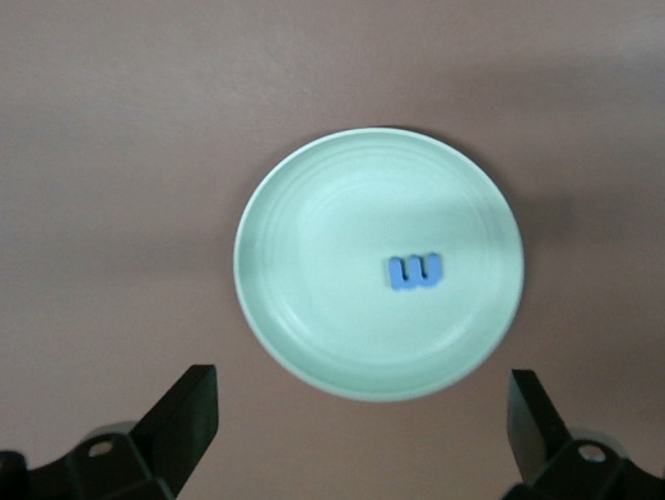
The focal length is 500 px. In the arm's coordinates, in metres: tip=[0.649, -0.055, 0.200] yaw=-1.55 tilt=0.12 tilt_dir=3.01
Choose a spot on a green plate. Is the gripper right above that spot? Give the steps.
Green plate: at (378, 264)
Where the gripper would land: (385, 237)
Offset right in the image ≈ -0.005 m
Offset up in the image ≈ -0.021 m
Image right, in the arm's axes = (cos(yaw), sin(yaw)) = (cos(-1.55), sin(-1.55)) = (0.021, -1.000)
Image up, in the arm's axes = (-sin(yaw), cos(yaw)) = (1.000, 0.021)
Move = offset right × image right + offset up × image up = -0.005 × (0.021, -1.000) + (-0.021) × (1.000, 0.021) = (-0.021, 0.005) m
New position = tip + move = (0.649, -0.055) + (-0.021, 0.005) = (0.628, -0.050) m
Length of the move = √((-0.021)² + 0.005²) = 0.022 m
Lined up (within 0.02 m)? 0.022 ≥ 0.02, so no
